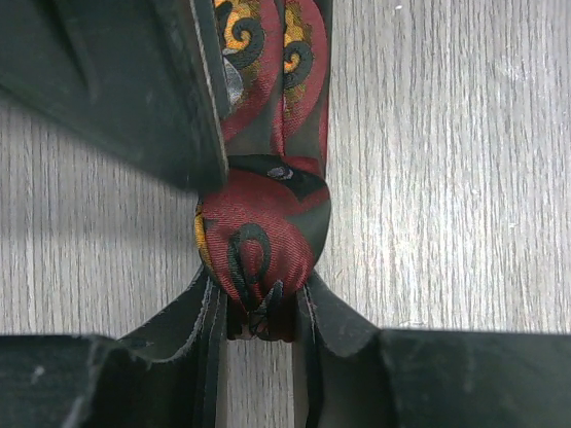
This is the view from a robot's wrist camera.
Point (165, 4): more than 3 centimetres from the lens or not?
Yes.
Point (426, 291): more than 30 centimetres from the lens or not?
No.
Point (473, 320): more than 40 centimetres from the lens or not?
No.
